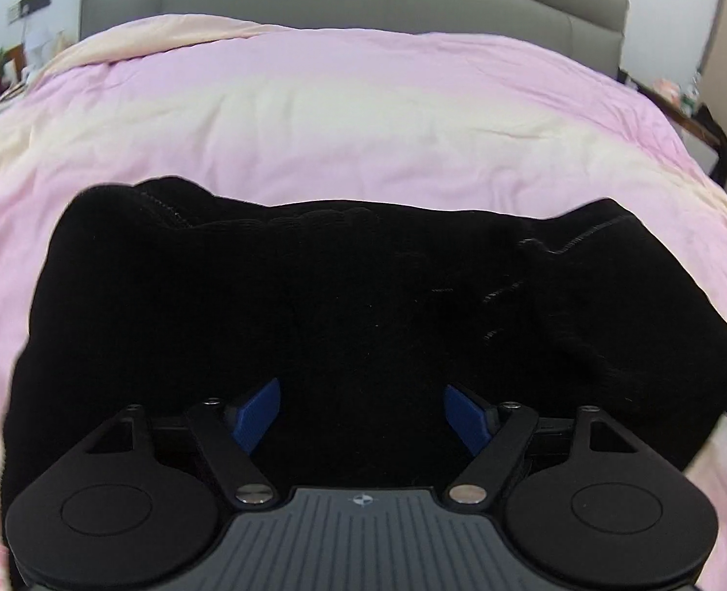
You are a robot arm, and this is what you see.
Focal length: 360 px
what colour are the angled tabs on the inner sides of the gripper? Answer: they're dark blue.
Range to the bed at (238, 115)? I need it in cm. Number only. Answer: 34.3
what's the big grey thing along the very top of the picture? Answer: it looks like the headboard of a bed.
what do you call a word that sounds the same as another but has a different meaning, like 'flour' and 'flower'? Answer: that's called a homophone.
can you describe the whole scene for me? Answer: a dark piece of clothing or fabric is spread out on a bed with soft, pastel bedding. the gripper is at the bottom of the view, and a headboard runs along the back. there are some blurry bits of furniture and clutter in the top corners.
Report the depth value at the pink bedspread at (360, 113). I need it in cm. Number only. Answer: 39.2
